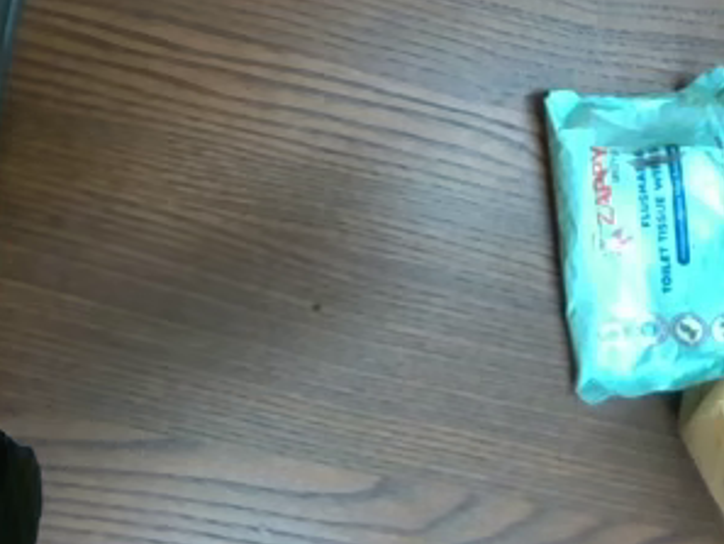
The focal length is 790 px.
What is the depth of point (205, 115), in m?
0.313
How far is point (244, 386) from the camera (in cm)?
32.4
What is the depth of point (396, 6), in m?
0.316
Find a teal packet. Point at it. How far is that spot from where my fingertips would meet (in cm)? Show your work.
Where the fingertips would meet: at (399, 478), depth ≈ 9.5 cm
Teal packet: at (649, 150), depth ≈ 30.5 cm
Forward = object depth − fingertip depth = 30.5 − 9.5 = 21.0 cm
Right of the fingertips ≈ 9.4 cm
Down from the fingertips ≈ -5.2 cm
Straight-line distance = √(forward² + right² + down²) = √(21.0² + 9.4² + (-5.2)²) = 23.6 cm
